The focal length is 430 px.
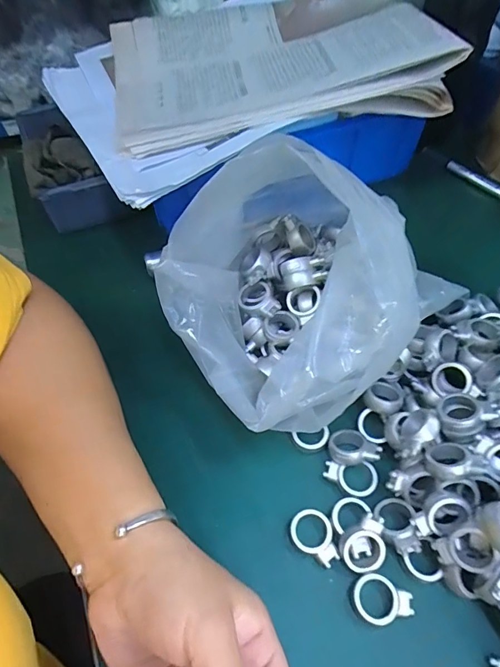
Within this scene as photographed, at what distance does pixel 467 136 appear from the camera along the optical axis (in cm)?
46.0

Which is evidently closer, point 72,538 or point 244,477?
point 72,538

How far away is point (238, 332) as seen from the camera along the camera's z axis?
0.31 meters

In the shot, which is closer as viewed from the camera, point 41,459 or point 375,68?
point 41,459

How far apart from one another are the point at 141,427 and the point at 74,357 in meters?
0.08

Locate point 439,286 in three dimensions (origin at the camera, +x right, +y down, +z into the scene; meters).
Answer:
(0.146, -0.036, 0.337)

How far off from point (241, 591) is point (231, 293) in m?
0.18

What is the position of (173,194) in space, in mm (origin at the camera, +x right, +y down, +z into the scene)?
(-59, -107, 334)

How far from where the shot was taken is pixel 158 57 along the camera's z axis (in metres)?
0.40

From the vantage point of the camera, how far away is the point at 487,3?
369mm

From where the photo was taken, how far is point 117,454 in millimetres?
254

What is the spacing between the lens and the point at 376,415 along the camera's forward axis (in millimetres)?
307

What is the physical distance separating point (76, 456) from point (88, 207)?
0.27 metres

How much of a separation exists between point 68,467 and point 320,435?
0.16m

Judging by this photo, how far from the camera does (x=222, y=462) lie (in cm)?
31.3

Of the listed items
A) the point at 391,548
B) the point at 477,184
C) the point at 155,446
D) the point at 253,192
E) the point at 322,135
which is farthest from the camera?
the point at 477,184

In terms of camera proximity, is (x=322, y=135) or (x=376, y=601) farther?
(x=322, y=135)

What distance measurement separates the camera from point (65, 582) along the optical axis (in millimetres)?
419

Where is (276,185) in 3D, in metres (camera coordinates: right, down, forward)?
(0.018, -0.100, 0.295)

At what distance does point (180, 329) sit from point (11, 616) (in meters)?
0.17

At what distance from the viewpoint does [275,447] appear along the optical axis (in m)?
0.31

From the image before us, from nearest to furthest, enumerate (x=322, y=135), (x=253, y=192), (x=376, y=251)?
(x=376, y=251) < (x=253, y=192) < (x=322, y=135)

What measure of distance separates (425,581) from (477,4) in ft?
1.45
